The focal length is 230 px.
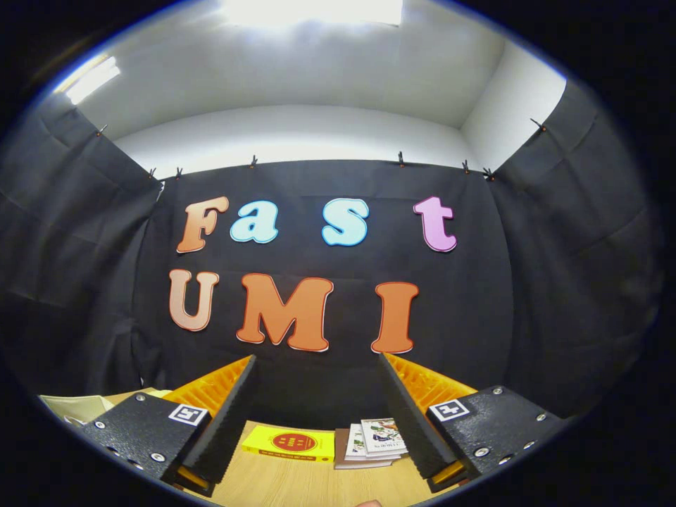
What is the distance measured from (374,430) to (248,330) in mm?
616

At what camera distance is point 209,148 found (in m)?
1.47

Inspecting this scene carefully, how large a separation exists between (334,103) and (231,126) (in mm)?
942

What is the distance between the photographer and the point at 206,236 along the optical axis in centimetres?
97.9

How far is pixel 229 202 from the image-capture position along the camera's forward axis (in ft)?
3.42

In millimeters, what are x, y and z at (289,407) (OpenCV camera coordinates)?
(-164, 657, 664)

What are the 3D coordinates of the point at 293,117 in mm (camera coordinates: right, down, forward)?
(-342, -1328, 1607)

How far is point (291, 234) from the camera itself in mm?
944

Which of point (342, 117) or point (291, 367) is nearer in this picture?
point (291, 367)

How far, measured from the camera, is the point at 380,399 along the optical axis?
664mm

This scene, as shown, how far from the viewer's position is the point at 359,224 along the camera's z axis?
94.1cm

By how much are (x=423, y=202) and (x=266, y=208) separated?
28.06 inches

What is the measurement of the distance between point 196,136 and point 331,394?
237.1 cm

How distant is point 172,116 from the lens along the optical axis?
157.5cm

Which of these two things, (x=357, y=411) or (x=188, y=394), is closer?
(x=188, y=394)

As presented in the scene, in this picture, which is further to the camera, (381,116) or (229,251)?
(381,116)

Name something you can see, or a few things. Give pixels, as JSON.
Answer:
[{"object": "yellow book", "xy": [289, 443]}, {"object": "wooden table", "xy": [309, 482]}]

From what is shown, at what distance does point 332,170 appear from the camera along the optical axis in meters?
1.07
